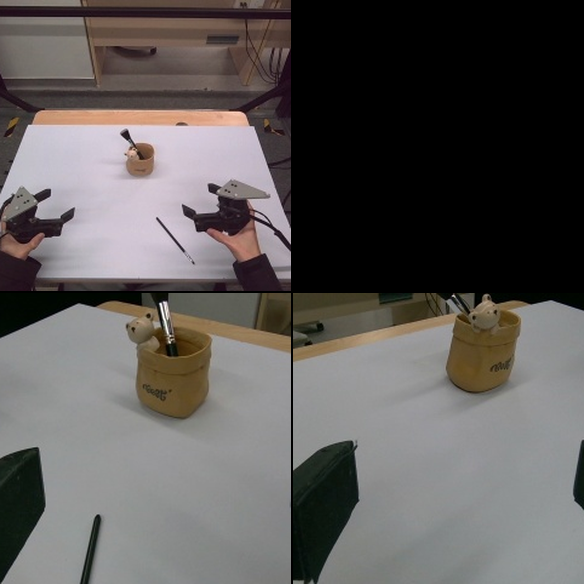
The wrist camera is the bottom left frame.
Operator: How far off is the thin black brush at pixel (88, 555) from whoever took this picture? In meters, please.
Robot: Approximately 0.205 m.
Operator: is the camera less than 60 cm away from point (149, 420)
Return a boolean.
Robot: true
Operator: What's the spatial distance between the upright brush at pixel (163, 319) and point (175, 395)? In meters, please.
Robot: 0.084 m
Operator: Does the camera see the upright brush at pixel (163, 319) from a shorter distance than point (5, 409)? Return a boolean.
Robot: true
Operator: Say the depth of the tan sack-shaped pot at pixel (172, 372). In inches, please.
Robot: Roughly 10.7 in.
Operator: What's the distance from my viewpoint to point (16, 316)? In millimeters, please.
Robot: Its depth is about 1100 mm.
